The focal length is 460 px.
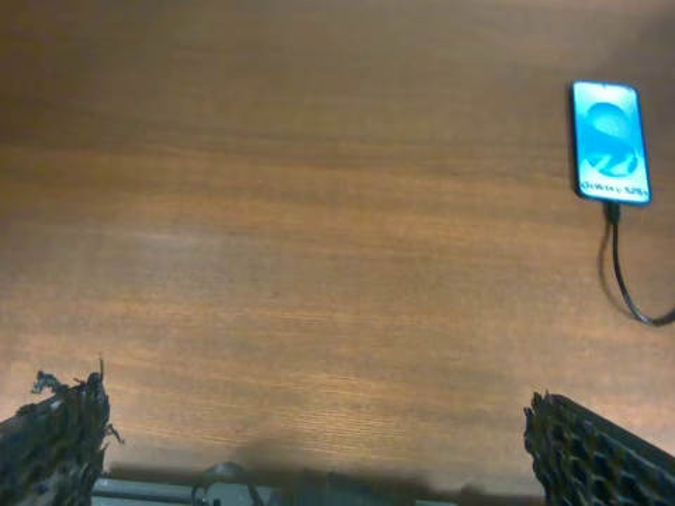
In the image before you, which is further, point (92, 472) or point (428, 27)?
point (428, 27)

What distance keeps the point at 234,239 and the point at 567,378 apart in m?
0.34

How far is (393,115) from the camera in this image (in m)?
0.53

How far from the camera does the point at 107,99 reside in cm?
52.3

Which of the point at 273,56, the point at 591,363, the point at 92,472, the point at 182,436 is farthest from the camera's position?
the point at 273,56

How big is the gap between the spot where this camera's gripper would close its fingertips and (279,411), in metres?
0.33

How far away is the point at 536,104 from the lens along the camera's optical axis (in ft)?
1.78

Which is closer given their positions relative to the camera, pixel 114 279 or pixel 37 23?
pixel 114 279

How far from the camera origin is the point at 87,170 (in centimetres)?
48.5

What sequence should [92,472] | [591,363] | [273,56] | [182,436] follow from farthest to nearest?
[273,56]
[591,363]
[182,436]
[92,472]

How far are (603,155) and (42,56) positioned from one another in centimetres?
66.9

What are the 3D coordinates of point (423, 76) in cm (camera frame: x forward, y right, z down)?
(55.5, 10.4, -21.4)

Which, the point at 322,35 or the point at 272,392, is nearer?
the point at 272,392

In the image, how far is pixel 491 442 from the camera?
0.40 metres

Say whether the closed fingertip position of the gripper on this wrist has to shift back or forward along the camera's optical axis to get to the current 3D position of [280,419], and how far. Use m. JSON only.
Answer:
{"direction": "forward", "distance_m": 0.303}

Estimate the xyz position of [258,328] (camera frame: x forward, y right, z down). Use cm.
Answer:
(42.8, -7.5, 7.1)

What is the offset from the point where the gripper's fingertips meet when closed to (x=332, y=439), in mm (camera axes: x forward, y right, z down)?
(299, -1, 127)

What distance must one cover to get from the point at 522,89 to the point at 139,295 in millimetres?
491

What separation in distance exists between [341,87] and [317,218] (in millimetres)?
176

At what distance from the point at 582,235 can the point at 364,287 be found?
0.777 ft

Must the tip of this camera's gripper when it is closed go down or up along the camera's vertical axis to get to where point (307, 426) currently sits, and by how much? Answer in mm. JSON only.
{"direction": "down", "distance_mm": 118}

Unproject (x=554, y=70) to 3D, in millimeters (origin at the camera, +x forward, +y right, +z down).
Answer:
(566, 268, -225)

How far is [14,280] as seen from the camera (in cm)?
43.4

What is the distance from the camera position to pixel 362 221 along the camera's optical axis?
0.47 metres

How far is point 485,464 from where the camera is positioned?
39.2 cm

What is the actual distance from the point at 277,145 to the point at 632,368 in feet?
1.37

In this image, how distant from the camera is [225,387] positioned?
0.41 metres
